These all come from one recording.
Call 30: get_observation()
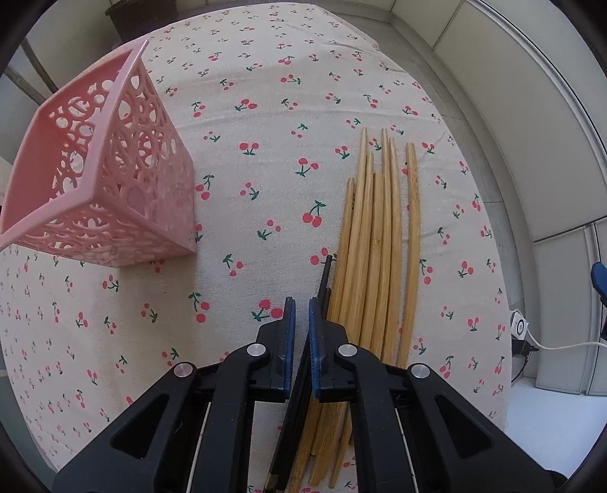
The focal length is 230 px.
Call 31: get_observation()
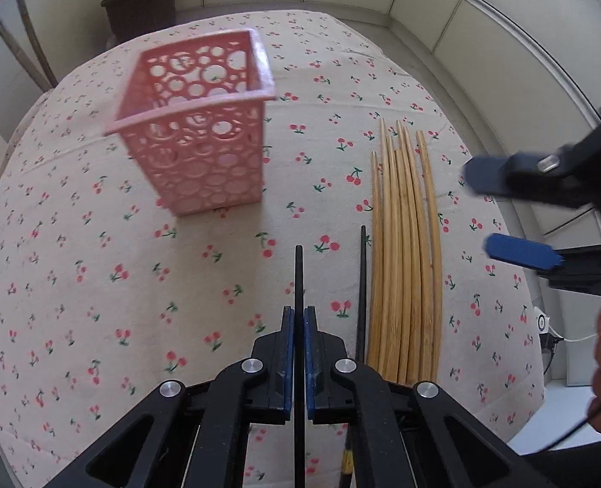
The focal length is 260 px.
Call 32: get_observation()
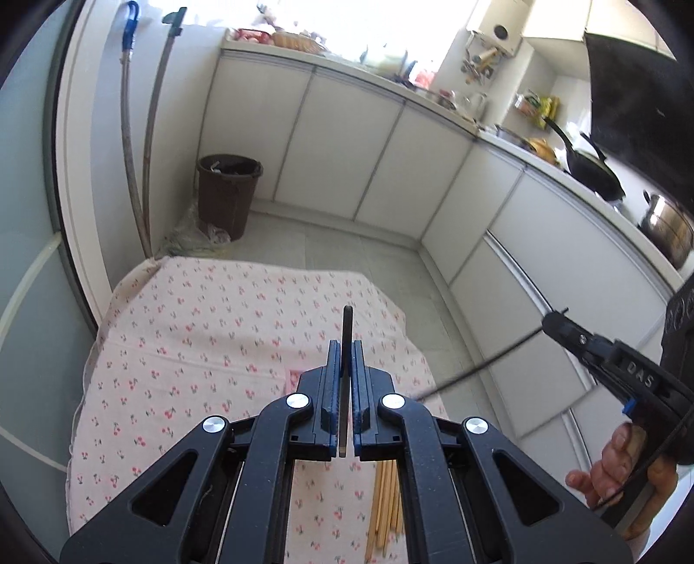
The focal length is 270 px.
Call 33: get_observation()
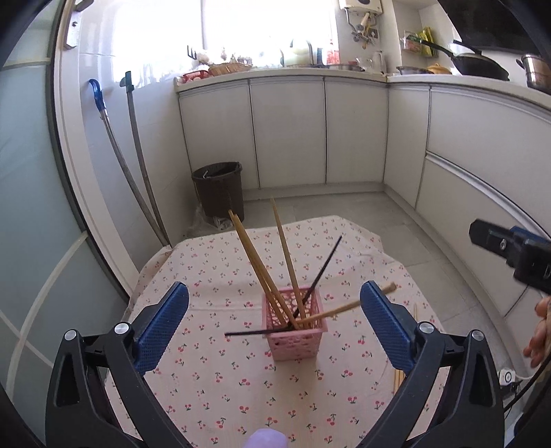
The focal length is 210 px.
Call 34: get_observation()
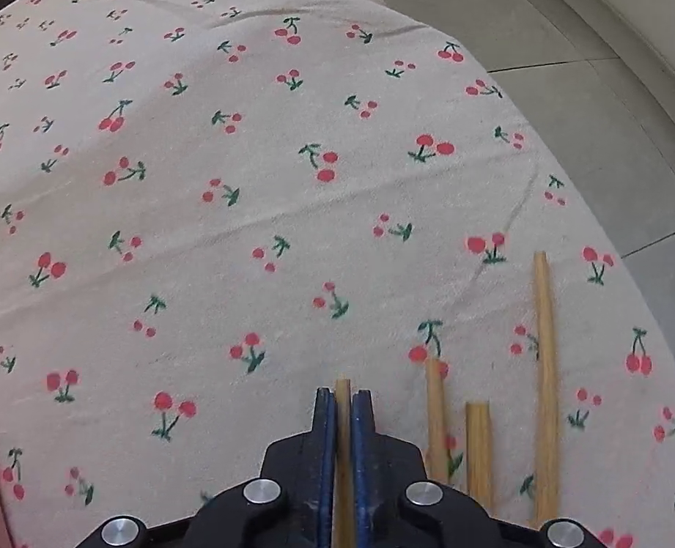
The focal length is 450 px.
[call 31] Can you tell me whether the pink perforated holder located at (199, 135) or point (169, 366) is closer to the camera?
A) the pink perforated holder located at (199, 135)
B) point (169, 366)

A

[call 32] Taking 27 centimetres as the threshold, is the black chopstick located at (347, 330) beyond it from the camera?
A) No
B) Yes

A

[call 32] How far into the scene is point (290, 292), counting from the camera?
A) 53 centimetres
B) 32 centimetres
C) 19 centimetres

A

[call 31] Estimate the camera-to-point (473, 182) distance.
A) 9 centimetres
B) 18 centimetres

A

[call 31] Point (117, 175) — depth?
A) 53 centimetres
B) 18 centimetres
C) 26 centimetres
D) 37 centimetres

B

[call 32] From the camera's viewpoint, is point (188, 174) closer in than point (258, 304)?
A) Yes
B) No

B

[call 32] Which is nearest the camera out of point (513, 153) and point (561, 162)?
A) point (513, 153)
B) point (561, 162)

A

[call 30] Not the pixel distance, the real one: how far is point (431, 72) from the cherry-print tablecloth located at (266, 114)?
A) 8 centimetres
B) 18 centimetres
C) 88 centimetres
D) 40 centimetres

C

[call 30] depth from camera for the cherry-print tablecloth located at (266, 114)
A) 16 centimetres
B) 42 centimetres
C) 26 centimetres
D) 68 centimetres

A

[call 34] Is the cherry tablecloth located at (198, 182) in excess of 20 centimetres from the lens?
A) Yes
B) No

B

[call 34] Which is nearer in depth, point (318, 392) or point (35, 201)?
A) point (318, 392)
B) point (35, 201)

A

